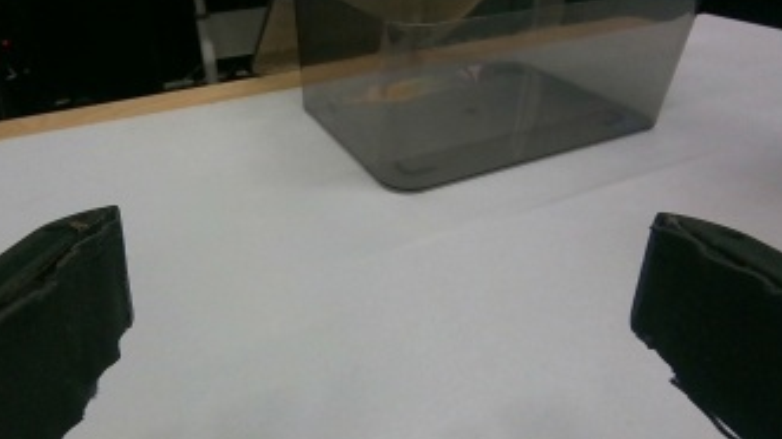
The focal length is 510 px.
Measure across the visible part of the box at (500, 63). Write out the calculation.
True size ≈ 25.7 cm
Opposite edges: (304, 85), (684, 44)
Size in pixels = √((684 − 304)² + (85 − 44)²) = 382 px
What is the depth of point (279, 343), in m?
0.217
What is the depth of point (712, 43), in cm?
52.4
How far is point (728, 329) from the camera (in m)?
0.070
